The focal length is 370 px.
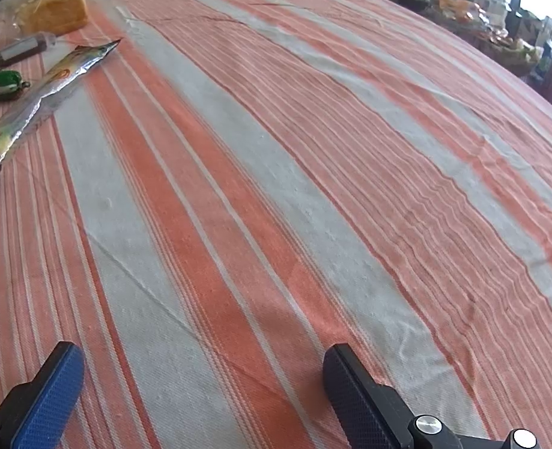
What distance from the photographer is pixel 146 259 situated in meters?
0.138

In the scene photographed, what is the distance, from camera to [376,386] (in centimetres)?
9.0

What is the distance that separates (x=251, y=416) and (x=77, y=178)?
13.6 centimetres

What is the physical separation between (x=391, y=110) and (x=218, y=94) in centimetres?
11.9

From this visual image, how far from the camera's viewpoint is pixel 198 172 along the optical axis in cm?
17.5

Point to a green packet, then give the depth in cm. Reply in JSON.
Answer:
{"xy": [2, 83], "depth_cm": 19.3}

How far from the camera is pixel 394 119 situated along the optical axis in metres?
0.237

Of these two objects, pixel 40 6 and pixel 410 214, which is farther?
pixel 40 6

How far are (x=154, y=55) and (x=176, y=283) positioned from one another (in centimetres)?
20.9

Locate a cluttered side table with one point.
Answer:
(533,33)

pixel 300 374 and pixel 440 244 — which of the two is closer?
pixel 300 374

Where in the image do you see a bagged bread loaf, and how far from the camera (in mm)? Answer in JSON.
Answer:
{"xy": [52, 12], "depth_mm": 263}

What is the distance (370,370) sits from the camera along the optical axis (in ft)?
0.402

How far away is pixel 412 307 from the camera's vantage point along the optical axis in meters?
0.142

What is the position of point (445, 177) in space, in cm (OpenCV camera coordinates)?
(10.2, -2.8, 20.4)

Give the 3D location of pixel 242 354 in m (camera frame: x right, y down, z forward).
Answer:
(-0.010, 0.044, 0.120)

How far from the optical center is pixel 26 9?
24.0 centimetres

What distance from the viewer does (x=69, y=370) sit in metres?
0.090

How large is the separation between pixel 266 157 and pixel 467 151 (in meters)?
0.146

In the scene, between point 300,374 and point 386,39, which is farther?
point 386,39
